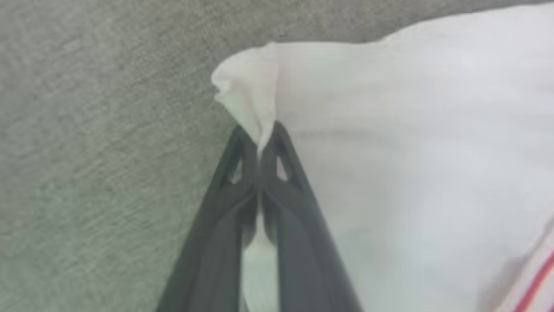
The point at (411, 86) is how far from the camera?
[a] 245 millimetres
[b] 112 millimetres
[b]
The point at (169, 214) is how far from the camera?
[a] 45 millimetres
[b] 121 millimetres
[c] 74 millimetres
[b]
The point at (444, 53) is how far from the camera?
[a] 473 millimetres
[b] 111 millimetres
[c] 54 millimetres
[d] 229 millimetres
[b]
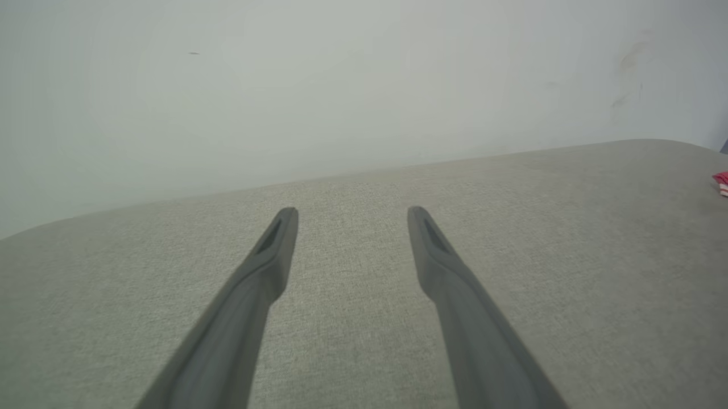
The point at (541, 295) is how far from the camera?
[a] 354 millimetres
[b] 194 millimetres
[b]
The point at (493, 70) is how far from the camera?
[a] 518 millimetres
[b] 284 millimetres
[a]
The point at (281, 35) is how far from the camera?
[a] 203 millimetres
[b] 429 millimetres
[b]
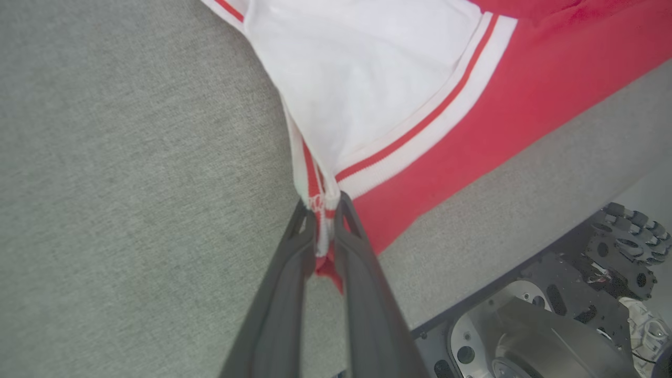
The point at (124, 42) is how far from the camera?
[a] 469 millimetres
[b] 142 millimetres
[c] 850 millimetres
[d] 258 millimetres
[b]
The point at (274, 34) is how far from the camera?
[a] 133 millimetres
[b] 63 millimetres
[a]
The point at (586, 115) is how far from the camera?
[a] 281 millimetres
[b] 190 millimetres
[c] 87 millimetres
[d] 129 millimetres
[b]
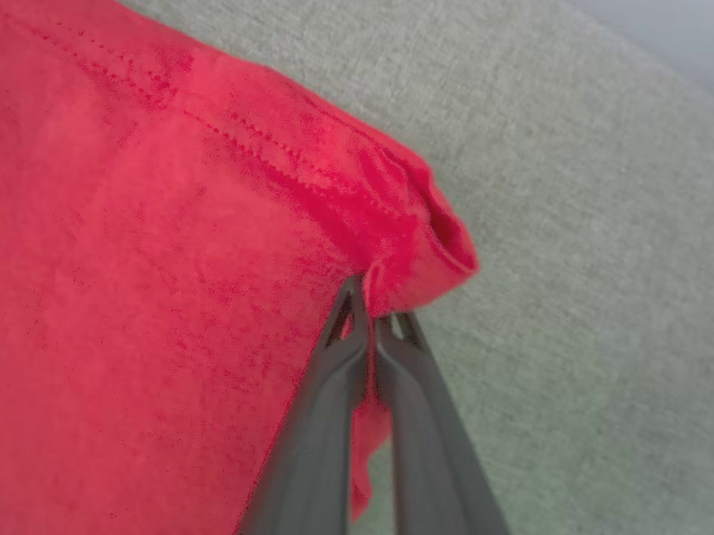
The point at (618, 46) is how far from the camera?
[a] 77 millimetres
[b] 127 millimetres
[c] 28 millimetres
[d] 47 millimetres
[b]
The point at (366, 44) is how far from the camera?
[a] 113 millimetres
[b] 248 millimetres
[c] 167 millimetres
[a]
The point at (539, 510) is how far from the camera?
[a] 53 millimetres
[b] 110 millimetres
[b]
